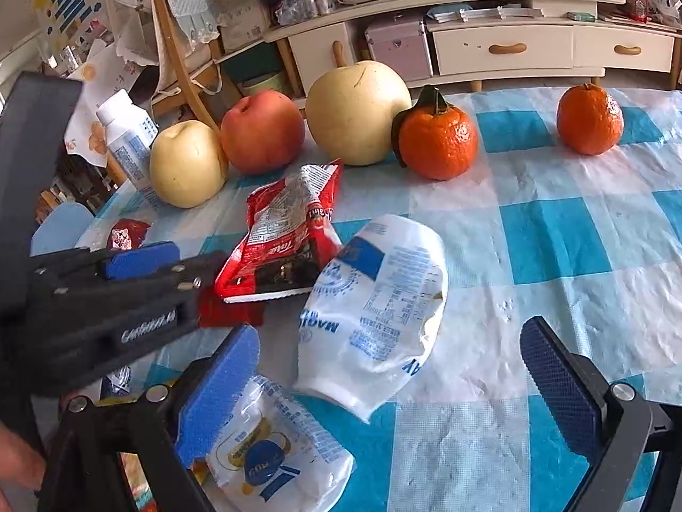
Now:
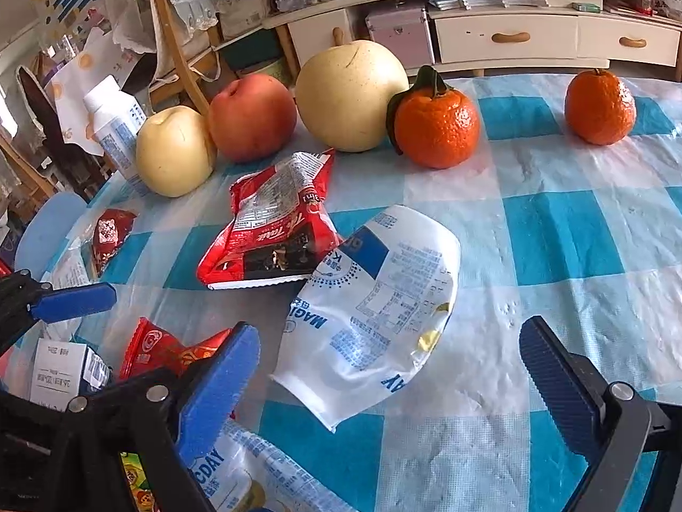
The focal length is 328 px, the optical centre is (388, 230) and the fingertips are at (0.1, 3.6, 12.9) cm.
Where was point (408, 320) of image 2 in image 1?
[412, 312]
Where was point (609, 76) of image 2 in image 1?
[598, 90]
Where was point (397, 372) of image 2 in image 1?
[413, 357]
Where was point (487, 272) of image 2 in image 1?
[487, 274]
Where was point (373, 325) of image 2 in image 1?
[382, 320]
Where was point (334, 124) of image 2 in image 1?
[343, 140]
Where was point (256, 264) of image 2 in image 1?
[266, 278]
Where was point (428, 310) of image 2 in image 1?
[426, 300]
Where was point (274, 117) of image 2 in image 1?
[285, 133]
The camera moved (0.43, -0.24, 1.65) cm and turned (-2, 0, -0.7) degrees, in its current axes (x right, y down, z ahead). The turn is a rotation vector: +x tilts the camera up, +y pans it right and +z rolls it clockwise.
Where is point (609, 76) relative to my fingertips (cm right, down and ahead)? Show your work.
Match in image 1: (598, 90)
Lens distortion: too large to triangulate
Depth by eye ≈ 15.5 cm
Right of the camera ≈ 14.0 cm
Down from the camera ≈ -9.7 cm
Offset = (right, down, depth) - fingertips = (14.0, -9.7, 15.5) - (0.1, 3.6, 12.9) = (13.9, -13.3, 2.6) cm
Would the fingertips close on that exact spot? no
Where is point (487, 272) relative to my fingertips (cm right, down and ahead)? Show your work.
Match in image 1: (487, 274)
Lens distortion: small
Without the rotation = (487, 274) rotated by (2, 0, 0.7) degrees = (486, 264)
Parallax in y = 264 - 272 = -8 px, too small to triangulate
Depth by eye ≈ 14.6 cm
Right of the camera ≈ 4.6 cm
Down from the camera ≈ 1.9 cm
Offset = (right, down, depth) - fingertips = (4.6, 1.9, 14.6) - (0.1, 3.6, 12.9) = (4.5, -1.7, 1.7) cm
Would the fingertips close on that exact spot? no
